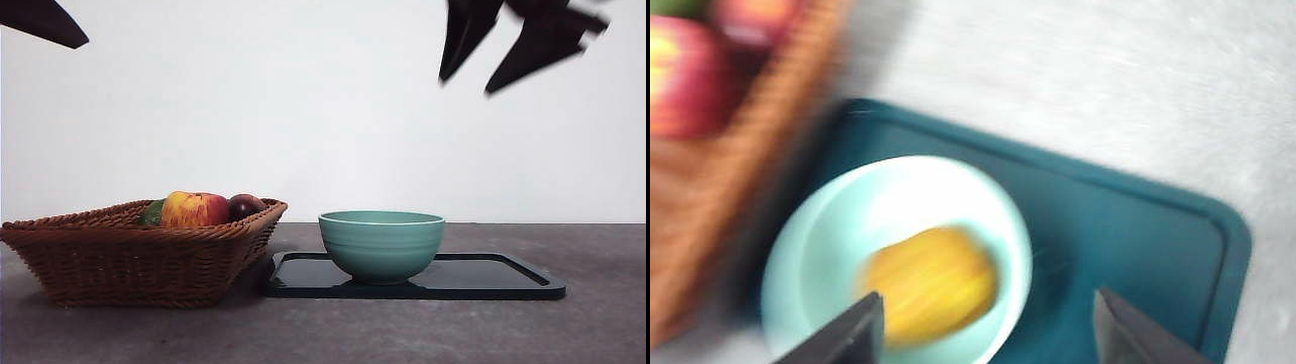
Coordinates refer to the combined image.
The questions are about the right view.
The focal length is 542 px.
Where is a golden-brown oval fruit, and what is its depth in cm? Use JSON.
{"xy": [928, 283], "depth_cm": 26.0}
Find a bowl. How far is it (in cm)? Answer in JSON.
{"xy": [826, 251], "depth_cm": 28.4}
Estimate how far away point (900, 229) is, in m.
0.303
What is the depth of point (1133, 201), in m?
0.309
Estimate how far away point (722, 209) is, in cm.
29.5
